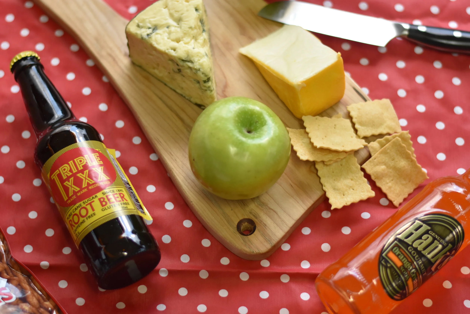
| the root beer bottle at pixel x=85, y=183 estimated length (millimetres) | 216 |
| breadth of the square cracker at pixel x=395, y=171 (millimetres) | 46 |
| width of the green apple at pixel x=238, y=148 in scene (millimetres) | 88 |
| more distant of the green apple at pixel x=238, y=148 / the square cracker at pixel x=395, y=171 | square cracker |
